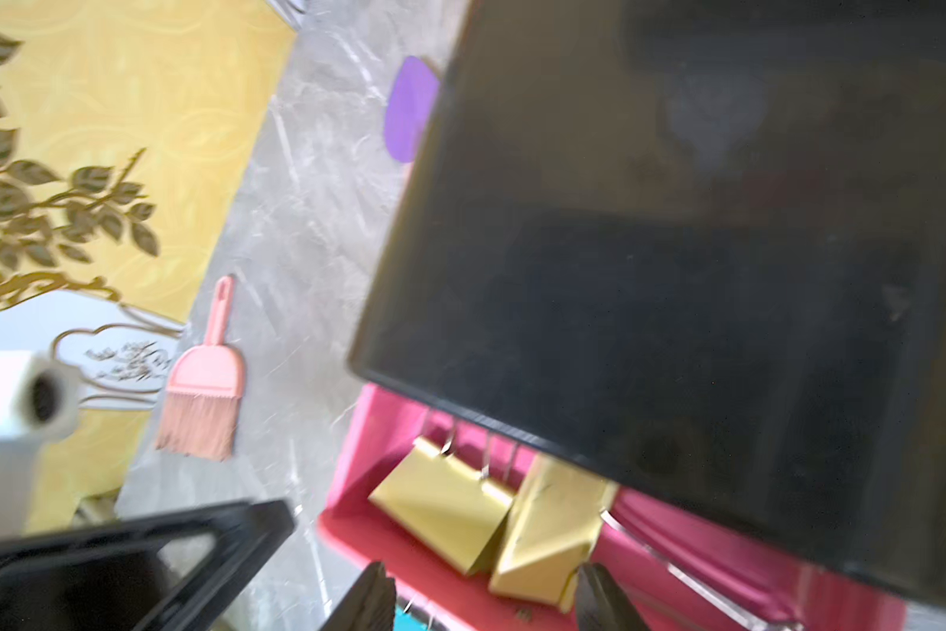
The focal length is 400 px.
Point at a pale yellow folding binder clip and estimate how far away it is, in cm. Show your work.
Position in the image: (554, 525)
Endpoints: (508, 519), (591, 552)
Apparent span = √((591 − 508)² + (552 − 519)²) = 89 px
Real span ≈ 3.2 cm
Distance = focal length × real span ÷ apparent span = 400 × 3.2 ÷ 89 = 14.4 cm
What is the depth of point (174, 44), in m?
0.473
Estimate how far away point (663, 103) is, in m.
0.119
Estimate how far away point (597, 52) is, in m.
0.131
